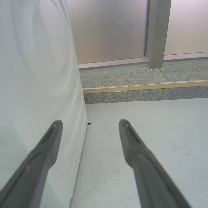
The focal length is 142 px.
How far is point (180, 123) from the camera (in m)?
0.707
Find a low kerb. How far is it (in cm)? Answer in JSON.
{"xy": [166, 85], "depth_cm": 85.0}
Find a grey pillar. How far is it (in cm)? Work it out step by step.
Pixel: (158, 32)
Opposite edges: (146, 32), (166, 35)
Size in pixels = √((166 − 146)² + (35 − 32)²) = 20 px
Actual size ≈ 13.0 cm
Depth = focal length × actual size ÷ size in pixels = 142 × 13.0 ÷ 20 = 92.3 cm
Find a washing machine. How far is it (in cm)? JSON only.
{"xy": [7, 72], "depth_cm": 21.3}
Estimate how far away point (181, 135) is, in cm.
64.6
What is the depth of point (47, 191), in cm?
33.9
